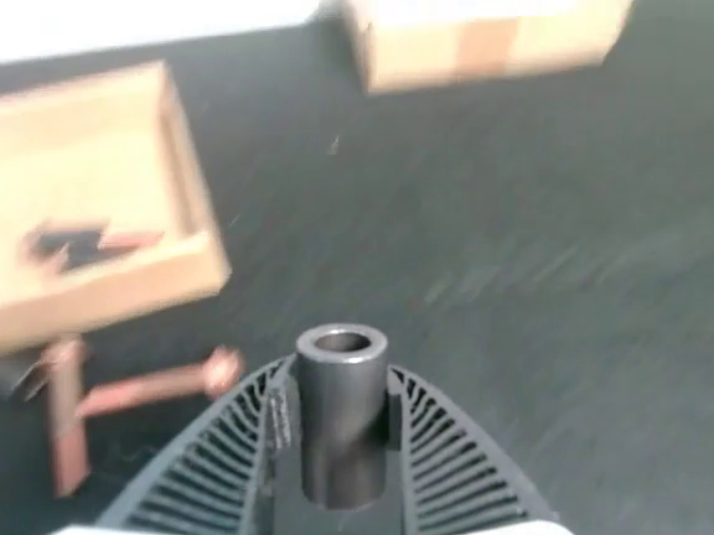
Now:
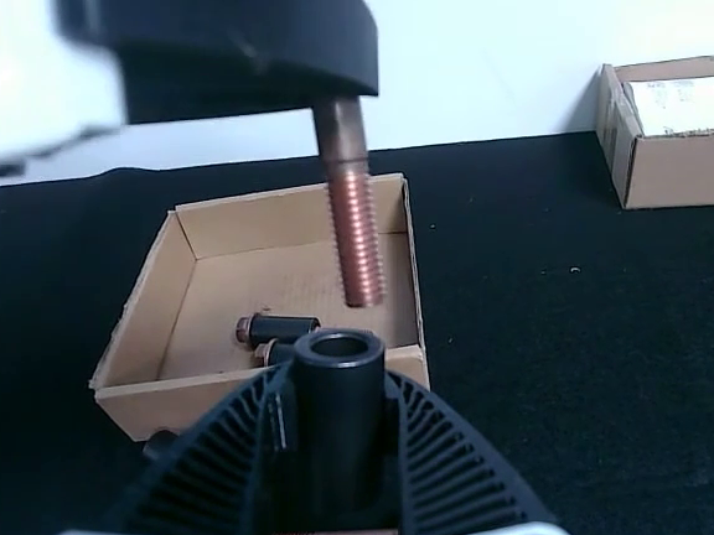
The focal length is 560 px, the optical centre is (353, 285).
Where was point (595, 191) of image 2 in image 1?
[346, 74]
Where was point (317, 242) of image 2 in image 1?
[91, 144]
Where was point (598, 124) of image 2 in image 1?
[342, 11]
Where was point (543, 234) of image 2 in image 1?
[306, 119]
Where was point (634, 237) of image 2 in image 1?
[377, 116]
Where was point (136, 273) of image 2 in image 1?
out of view
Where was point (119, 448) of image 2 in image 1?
out of view
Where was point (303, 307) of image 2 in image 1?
[89, 213]
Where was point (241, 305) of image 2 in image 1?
[21, 219]
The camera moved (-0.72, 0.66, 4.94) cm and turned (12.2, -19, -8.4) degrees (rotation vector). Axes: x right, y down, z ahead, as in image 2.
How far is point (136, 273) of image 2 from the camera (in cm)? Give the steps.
Same point in image 1: out of view, so can't triangulate
Depth ~ 41.3 cm
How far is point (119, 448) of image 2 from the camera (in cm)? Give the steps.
Same point in image 1: out of view, so can't triangulate
Depth ~ 29.6 cm
